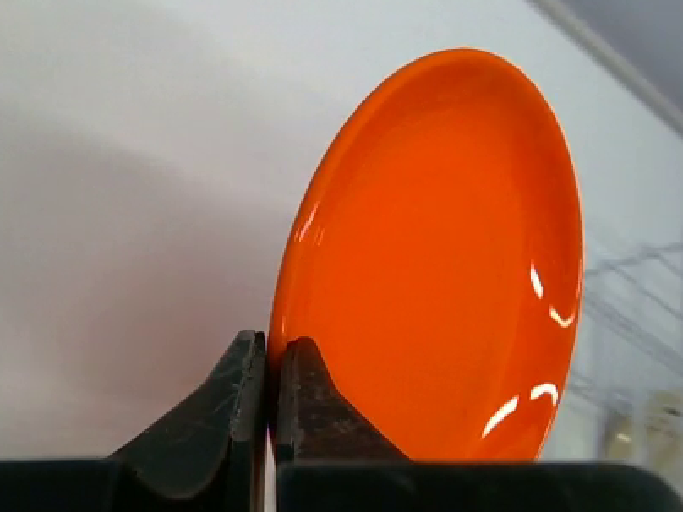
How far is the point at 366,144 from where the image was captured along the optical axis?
164mm

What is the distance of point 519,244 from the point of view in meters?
0.208

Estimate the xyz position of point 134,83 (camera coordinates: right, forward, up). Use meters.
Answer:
(-0.086, 0.273, 0.072)

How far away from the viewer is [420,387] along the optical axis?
18.5 centimetres

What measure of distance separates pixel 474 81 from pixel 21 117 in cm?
16.5

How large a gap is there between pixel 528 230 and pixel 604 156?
0.375 meters

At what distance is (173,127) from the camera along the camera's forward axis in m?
0.282

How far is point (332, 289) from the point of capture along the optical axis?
0.161 m

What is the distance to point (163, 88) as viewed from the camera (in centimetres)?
28.2

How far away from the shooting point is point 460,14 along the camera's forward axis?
443 millimetres

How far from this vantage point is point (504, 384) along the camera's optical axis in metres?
0.205

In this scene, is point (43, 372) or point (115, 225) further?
point (115, 225)

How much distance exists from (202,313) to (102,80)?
103 millimetres

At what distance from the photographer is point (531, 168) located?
202 millimetres

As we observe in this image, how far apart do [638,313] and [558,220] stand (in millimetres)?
374

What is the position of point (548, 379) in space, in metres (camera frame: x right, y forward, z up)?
(0.064, 0.207, -0.038)

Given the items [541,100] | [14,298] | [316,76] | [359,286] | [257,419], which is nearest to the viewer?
[257,419]

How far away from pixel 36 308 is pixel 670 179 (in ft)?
1.886

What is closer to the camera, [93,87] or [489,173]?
[489,173]

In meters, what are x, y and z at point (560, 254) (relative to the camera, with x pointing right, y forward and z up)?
(0.068, 0.211, 0.000)

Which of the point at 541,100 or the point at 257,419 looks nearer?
the point at 257,419

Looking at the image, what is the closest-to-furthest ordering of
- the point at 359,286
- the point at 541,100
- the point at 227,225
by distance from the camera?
the point at 359,286, the point at 541,100, the point at 227,225

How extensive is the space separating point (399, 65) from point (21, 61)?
0.711 feet
